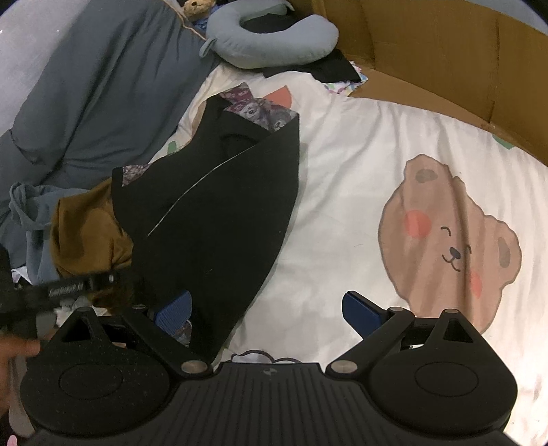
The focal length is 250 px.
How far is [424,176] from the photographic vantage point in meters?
0.288

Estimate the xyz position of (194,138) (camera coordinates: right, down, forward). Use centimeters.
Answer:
(-13.9, -17.2, 42.9)

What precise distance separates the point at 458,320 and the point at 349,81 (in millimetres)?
508

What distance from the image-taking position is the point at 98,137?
0.467 metres

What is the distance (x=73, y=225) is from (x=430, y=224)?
545 mm

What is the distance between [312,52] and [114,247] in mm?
496

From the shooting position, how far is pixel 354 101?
398mm

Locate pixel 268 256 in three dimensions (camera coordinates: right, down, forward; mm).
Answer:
(-4, 27, 304)

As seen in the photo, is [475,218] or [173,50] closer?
[475,218]

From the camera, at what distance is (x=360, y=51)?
1.504ft

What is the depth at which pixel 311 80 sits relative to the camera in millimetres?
408

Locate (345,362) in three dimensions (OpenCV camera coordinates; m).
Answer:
(0.019, 0.034, 0.060)

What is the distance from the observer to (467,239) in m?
0.232

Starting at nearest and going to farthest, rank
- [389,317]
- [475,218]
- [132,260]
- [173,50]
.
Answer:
[389,317] → [475,218] → [132,260] → [173,50]

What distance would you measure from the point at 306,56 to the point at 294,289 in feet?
1.393

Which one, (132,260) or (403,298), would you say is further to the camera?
(132,260)

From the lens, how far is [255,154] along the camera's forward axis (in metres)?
0.309

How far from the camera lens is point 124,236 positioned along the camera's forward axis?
0.358m

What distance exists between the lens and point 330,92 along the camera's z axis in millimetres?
422

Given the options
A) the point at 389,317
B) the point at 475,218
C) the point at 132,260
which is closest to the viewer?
the point at 389,317

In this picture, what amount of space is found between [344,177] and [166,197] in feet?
0.859

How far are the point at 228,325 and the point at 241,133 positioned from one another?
0.257 metres

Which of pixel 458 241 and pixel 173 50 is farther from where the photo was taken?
pixel 173 50
